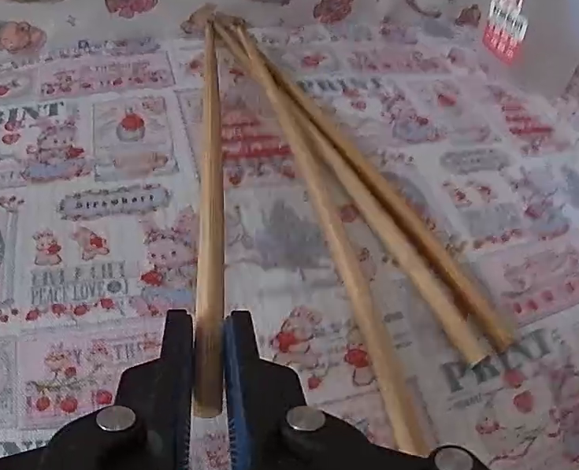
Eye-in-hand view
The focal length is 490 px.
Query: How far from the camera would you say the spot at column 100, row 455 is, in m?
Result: 0.064 metres
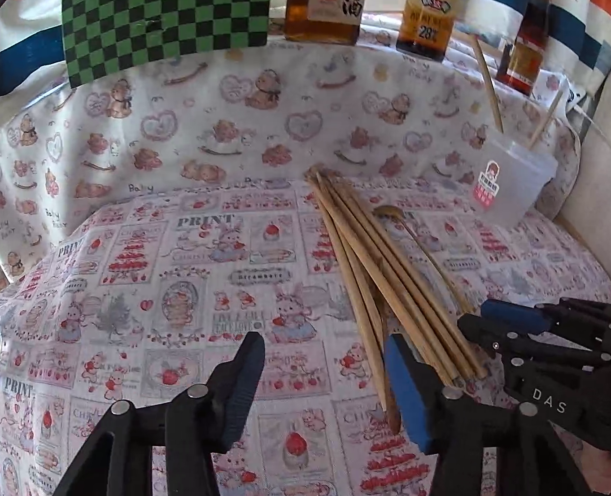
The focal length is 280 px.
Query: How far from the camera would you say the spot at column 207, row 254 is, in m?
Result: 0.207 metres
